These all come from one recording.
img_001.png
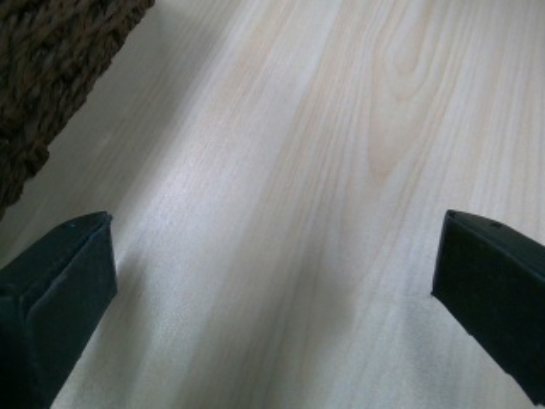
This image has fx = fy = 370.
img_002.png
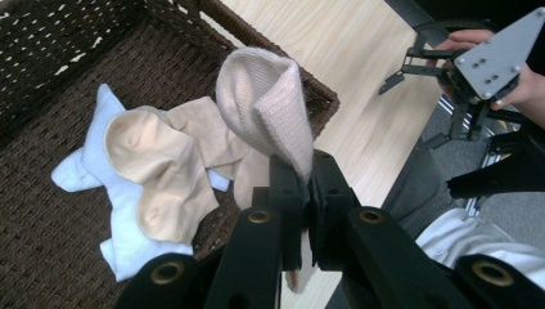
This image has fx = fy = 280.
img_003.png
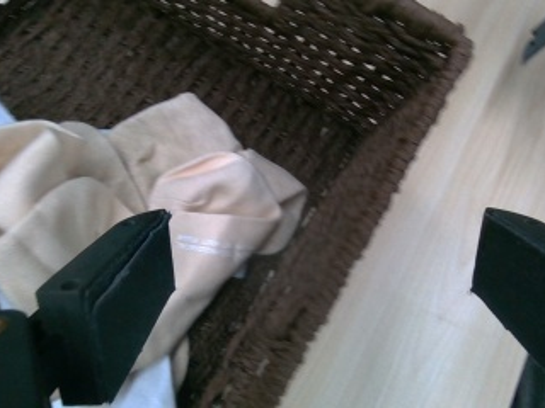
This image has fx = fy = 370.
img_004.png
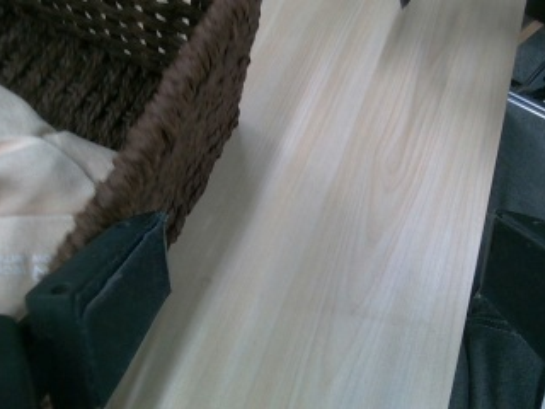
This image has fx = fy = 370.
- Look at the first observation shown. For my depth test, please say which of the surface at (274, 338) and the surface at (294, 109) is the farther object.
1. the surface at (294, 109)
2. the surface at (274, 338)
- 1
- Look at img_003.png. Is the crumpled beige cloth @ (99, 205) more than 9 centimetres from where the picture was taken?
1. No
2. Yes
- 2
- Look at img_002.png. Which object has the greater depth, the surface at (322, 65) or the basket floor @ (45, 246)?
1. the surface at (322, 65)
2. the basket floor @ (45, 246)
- 1
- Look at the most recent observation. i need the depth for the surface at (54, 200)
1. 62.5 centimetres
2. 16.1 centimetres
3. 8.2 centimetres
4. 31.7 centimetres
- 2
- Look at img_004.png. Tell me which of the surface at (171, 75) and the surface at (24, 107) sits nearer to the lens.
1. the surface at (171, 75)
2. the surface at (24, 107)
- 1
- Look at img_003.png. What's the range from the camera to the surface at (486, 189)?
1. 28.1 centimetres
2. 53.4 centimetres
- 1
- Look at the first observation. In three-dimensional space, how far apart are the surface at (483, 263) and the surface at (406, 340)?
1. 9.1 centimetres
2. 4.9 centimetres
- 2
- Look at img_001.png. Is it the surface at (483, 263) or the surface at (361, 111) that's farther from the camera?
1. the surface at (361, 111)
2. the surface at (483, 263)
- 1
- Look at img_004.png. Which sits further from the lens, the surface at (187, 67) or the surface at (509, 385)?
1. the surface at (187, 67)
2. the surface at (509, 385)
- 2
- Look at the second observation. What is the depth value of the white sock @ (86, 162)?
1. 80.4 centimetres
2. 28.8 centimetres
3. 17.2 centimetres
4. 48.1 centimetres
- 2
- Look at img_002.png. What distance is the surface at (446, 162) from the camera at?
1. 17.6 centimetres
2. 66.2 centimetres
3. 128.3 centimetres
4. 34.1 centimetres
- 3
